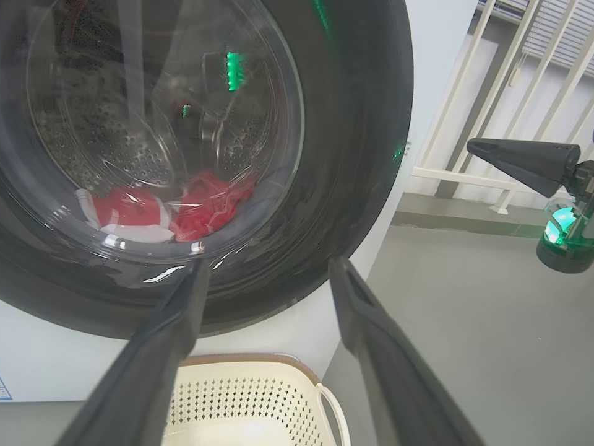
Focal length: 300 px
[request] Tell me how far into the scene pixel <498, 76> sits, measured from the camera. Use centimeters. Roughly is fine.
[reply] 144
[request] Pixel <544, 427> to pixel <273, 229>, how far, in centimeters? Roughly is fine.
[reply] 78
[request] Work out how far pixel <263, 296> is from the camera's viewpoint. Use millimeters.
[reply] 357
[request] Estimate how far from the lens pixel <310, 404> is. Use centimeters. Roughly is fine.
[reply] 46
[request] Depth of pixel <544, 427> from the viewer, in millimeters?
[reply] 651
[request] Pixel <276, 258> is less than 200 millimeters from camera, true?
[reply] No
